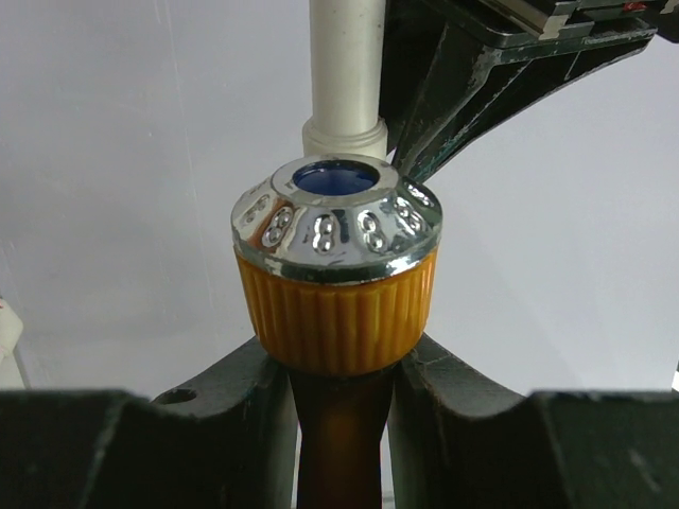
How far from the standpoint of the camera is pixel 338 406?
99 millimetres

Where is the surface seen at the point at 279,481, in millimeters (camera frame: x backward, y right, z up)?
(-86, -11, -43)

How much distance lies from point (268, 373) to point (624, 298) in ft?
2.32

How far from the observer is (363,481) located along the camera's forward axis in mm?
108

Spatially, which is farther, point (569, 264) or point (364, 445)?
point (569, 264)

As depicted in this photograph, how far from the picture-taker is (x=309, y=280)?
7.9 cm

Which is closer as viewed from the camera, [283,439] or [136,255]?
[283,439]

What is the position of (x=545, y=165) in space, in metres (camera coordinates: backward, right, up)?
(-0.568, 0.259, 0.111)

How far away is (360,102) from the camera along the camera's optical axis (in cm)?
15.6

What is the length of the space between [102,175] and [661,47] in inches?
26.26

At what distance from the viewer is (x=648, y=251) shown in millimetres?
626

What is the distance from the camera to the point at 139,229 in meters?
0.55

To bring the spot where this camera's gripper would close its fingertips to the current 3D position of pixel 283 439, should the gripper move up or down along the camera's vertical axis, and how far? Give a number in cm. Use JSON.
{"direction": "down", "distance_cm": 2.0}

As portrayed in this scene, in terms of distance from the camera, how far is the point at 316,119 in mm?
164

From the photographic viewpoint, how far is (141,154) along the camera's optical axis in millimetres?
520

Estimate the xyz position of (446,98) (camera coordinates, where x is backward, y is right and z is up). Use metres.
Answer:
(-0.150, 0.035, 0.051)

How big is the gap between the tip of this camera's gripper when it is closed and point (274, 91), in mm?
416

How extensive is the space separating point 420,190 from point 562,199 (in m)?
0.57

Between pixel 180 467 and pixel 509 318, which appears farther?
pixel 509 318

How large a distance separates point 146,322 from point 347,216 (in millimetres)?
580

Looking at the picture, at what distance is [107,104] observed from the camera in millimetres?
498

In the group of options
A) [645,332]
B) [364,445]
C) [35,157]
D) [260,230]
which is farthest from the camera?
[645,332]

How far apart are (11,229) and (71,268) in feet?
0.25

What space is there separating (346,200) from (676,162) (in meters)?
0.67

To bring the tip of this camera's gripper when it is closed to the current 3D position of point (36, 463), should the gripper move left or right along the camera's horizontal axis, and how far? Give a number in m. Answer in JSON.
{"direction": "left", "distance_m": 0.022}

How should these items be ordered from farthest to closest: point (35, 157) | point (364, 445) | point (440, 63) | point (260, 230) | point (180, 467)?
1. point (35, 157)
2. point (440, 63)
3. point (364, 445)
4. point (260, 230)
5. point (180, 467)

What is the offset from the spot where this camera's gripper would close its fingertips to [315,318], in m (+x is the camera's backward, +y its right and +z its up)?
(0.066, -0.005, 0.006)
